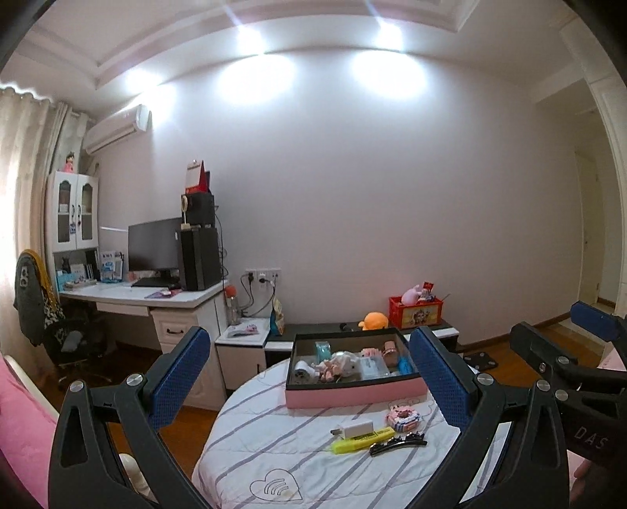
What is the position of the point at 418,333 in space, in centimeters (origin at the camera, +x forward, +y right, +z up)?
(9.6, 5.0, -3.4)

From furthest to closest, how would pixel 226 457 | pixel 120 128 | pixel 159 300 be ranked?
pixel 120 128, pixel 159 300, pixel 226 457

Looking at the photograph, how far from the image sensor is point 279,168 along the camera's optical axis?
153.1 centimetres

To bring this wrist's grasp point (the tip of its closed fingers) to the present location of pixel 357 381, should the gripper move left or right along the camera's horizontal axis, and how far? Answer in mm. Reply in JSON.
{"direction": "right", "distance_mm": 90}

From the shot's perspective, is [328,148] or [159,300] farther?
[328,148]

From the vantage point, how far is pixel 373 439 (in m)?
0.281

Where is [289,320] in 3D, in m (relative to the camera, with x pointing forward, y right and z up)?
(1.619, -0.123, -0.434)

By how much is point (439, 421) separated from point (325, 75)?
2.020 metres

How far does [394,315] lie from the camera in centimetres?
145.3

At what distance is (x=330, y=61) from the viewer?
142.6cm

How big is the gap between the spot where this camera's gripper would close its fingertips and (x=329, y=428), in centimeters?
32.1

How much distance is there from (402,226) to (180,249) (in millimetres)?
1407

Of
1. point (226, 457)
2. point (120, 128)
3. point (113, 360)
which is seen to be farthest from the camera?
point (113, 360)

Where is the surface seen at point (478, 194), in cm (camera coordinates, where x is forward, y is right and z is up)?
(148.1, 132.2, 49.0)

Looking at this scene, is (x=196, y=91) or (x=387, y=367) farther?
(x=196, y=91)

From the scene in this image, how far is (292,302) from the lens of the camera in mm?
1608

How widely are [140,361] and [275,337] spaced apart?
4.554 feet

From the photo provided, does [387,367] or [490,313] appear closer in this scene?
[387,367]

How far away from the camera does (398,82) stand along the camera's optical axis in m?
1.419

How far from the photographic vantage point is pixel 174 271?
150.9 centimetres

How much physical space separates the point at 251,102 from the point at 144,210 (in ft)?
3.909

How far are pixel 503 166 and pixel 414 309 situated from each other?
1.488 meters

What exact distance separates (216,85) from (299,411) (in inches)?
83.98

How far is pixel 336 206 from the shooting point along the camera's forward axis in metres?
1.538

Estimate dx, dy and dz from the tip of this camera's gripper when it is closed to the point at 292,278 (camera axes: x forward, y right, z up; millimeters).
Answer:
(1463, -100, -103)

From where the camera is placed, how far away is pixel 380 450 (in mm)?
259

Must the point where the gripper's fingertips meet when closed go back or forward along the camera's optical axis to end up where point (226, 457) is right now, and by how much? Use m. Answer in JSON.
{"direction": "forward", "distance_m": 0.123}
